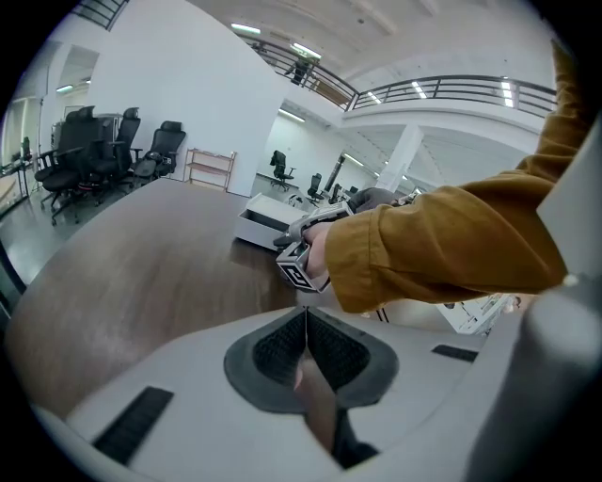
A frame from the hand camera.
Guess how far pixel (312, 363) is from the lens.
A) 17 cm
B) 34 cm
A
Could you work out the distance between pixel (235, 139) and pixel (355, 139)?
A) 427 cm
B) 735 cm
A
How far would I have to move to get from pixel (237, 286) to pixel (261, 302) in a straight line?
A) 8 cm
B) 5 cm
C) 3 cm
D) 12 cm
B
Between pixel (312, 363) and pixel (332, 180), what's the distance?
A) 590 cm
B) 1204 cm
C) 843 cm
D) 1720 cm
A
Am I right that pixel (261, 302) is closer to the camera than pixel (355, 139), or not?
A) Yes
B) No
A
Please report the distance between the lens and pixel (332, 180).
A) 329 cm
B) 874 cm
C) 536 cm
C
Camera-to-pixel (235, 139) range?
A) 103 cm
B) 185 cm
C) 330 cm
B
